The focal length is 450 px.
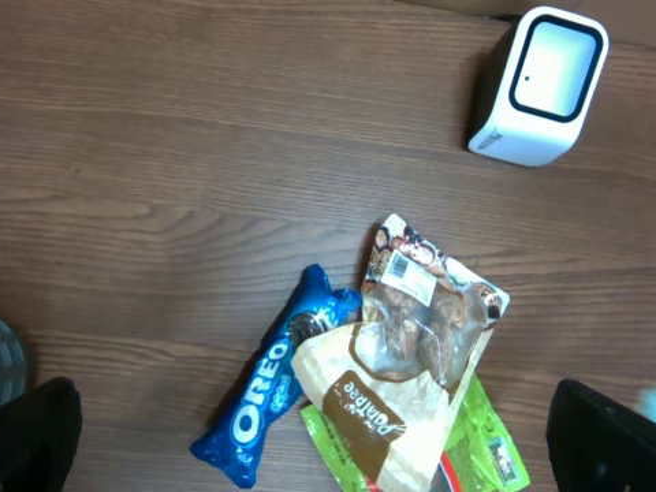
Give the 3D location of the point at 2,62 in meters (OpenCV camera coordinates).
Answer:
(-0.310, -0.175, 0.405)

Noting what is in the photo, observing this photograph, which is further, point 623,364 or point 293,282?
point 623,364

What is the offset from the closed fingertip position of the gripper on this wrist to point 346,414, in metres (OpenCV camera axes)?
(0.020, 0.105, 0.271)

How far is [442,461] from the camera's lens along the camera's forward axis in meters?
0.380

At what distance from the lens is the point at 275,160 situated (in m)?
0.437

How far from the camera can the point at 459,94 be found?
1.576ft

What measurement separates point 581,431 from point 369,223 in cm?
36.9

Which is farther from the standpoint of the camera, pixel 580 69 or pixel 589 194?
pixel 589 194

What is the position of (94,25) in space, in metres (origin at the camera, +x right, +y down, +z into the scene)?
(-0.229, -0.217, 0.424)

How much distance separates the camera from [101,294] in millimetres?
393

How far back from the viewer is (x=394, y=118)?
46.4 cm

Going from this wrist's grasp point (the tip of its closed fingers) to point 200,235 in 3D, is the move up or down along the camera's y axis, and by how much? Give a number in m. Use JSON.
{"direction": "up", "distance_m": 0.044}

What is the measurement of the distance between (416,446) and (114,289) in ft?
0.976

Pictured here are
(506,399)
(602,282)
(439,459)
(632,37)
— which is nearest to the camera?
(439,459)

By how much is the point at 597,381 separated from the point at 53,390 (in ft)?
1.693

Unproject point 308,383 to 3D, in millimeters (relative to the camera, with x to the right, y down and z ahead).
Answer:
(-16, 112, 360)

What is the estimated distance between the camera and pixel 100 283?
1.292ft

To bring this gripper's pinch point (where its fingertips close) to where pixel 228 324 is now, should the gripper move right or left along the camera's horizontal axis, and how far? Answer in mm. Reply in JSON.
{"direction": "left", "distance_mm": 87}

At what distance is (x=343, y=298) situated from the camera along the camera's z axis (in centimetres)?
40.0

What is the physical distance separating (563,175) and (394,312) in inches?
9.99

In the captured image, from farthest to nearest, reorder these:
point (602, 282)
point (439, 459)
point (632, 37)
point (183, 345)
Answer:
1. point (632, 37)
2. point (602, 282)
3. point (183, 345)
4. point (439, 459)

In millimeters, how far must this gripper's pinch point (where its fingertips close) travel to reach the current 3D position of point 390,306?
312

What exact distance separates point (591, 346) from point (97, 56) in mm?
576

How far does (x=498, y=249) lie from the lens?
1.523 feet

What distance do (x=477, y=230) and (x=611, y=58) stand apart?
26.8 cm

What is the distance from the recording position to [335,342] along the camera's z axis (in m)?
0.387

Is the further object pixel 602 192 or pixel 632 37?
pixel 632 37
